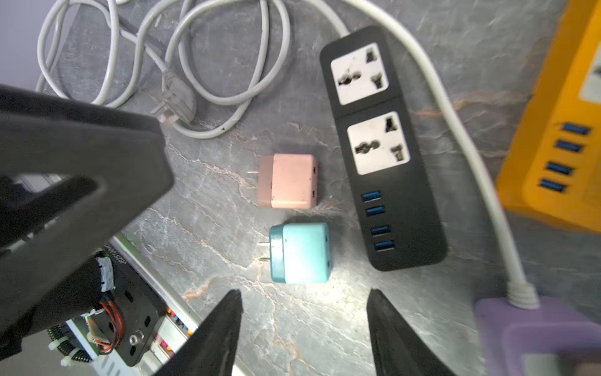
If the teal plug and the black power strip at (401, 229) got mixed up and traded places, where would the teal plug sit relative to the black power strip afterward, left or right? right
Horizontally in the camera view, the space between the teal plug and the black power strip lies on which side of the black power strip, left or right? left
